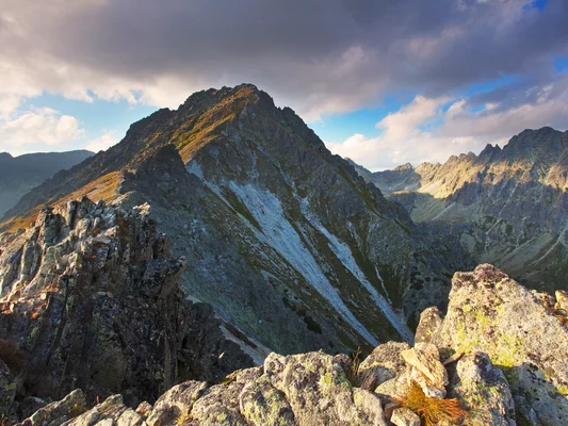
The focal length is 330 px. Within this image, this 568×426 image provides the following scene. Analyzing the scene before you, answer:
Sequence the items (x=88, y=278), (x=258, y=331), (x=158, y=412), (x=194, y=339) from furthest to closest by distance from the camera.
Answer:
(x=258, y=331) → (x=194, y=339) → (x=88, y=278) → (x=158, y=412)

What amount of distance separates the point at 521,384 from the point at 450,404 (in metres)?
2.88

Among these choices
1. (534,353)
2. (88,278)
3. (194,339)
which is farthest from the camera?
(194,339)

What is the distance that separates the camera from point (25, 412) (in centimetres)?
1687

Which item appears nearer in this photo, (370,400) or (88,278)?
(370,400)

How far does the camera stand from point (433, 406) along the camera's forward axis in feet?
27.9

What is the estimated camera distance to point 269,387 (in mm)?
11288

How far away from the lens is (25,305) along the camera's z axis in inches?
848

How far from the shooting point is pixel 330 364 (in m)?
11.1

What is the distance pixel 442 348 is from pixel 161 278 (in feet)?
80.4

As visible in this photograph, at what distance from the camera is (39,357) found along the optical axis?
2031cm

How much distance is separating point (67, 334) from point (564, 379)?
2517cm

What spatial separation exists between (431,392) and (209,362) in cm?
2761

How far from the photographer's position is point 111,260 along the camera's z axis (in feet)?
87.3

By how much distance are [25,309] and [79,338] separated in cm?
360

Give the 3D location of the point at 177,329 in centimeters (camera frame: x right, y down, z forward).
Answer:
(-967, 1066, 3085)

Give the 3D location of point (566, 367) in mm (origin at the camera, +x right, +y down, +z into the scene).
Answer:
(8138, 4470, 9239)

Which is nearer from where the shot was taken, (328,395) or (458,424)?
(458,424)

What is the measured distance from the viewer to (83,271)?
81.1 ft

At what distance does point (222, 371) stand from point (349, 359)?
26480 mm

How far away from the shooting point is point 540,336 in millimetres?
10148

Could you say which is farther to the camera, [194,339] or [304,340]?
[304,340]

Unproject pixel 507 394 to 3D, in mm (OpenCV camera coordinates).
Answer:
(6163, 5003, 8897)
